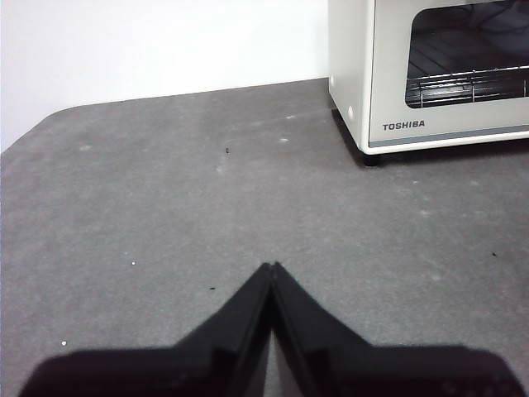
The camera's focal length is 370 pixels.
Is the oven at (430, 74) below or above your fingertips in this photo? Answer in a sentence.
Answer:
The oven at (430, 74) appears above the fingertips in the photo.
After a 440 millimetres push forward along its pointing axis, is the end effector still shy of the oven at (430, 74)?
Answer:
no
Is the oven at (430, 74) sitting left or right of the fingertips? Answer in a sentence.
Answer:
That's right.
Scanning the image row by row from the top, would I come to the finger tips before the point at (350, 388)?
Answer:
Yes.
